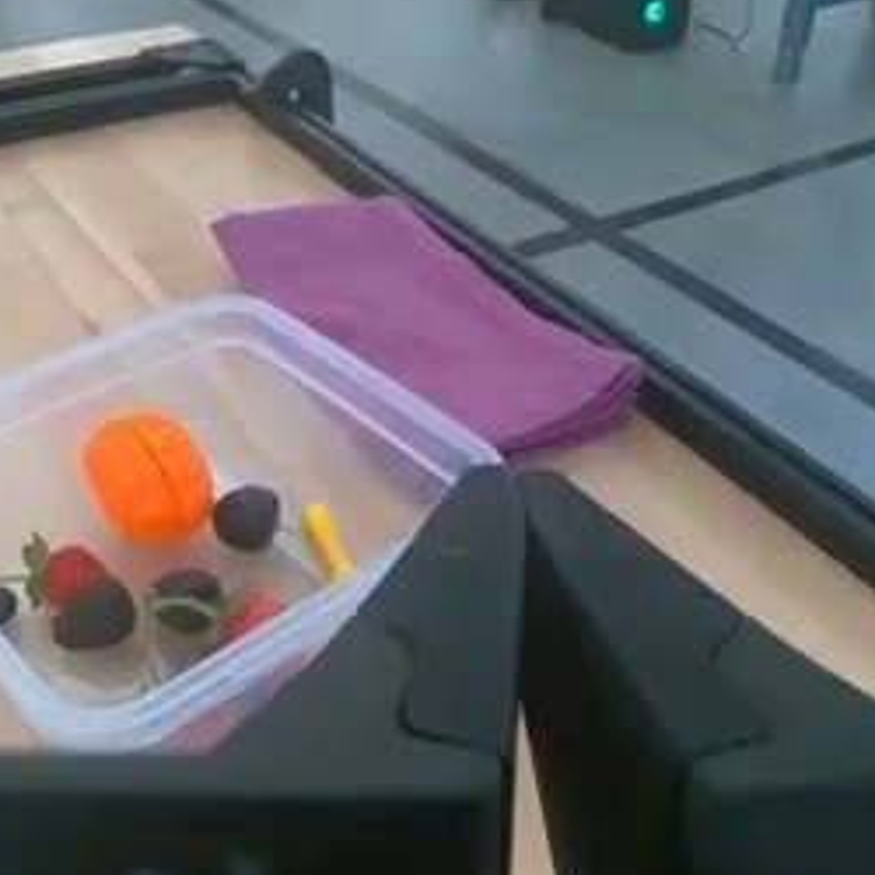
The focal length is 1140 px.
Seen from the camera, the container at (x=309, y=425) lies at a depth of 0.453 metres.
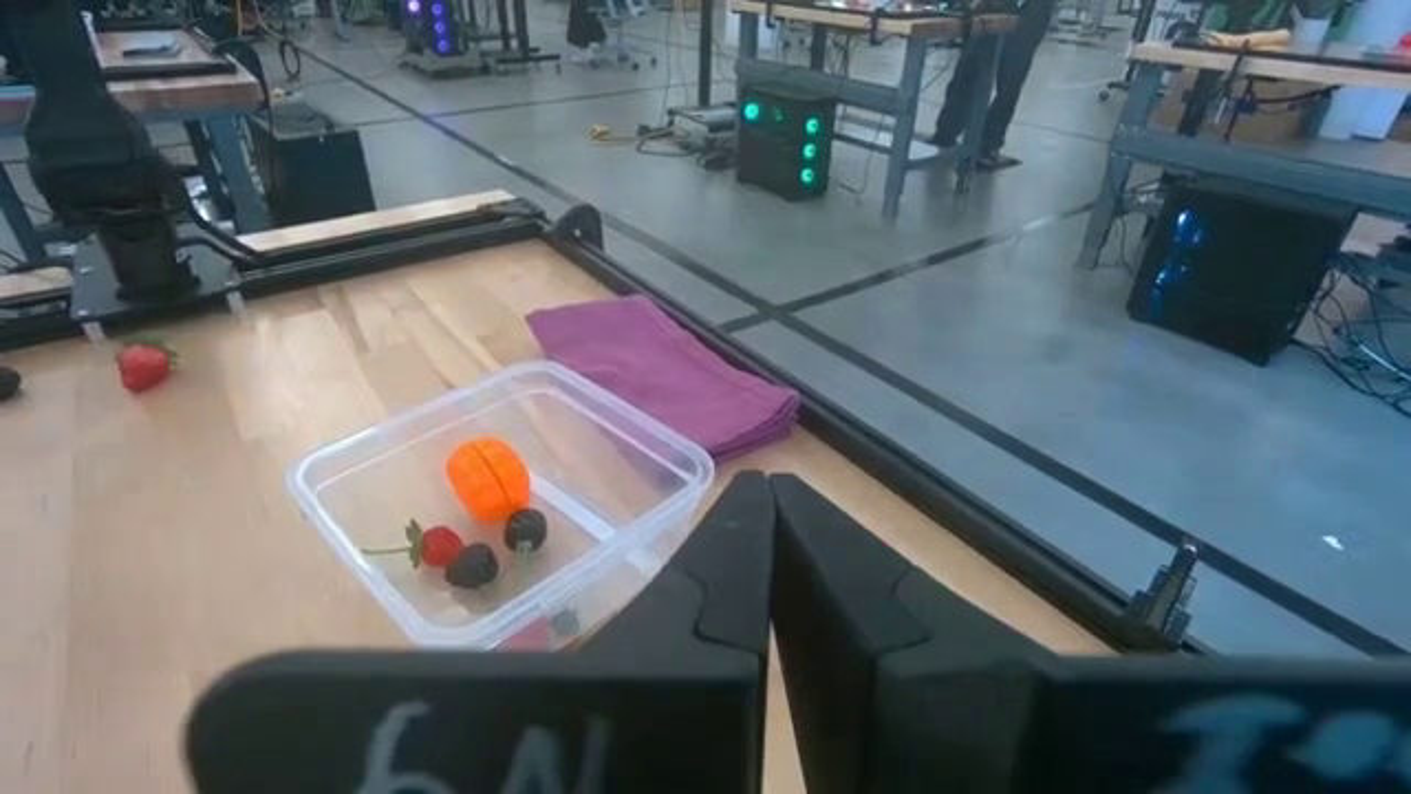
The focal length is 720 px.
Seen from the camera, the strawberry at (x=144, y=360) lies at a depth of 0.542 metres.
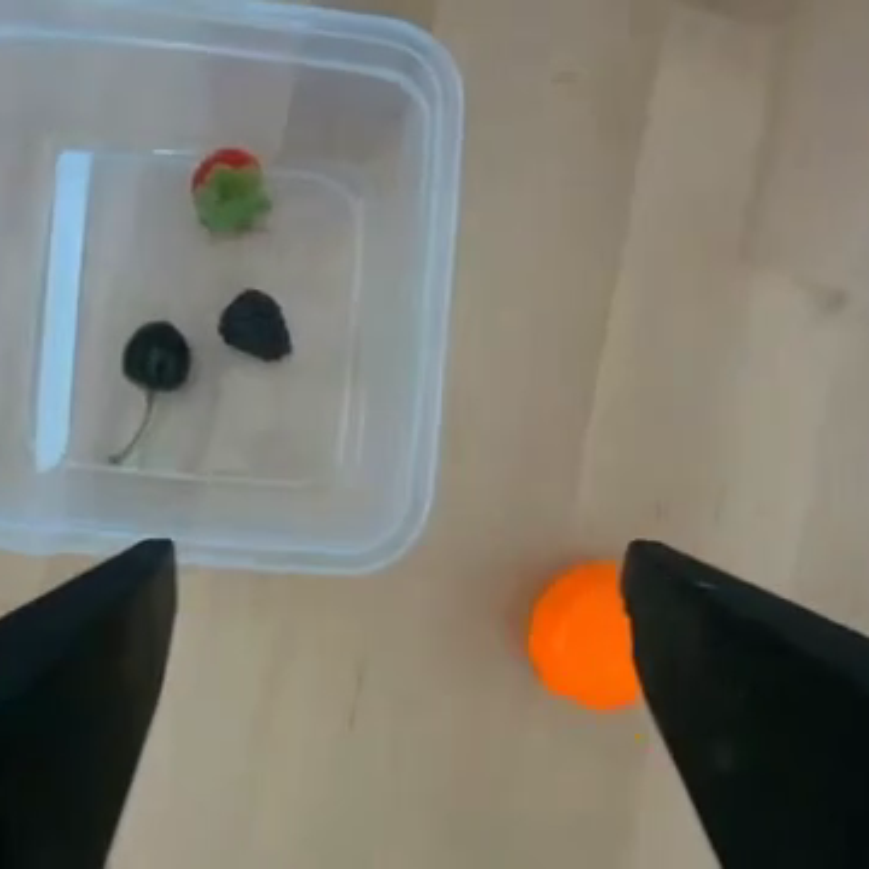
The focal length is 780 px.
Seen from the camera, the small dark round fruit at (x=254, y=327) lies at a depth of 0.278 metres.
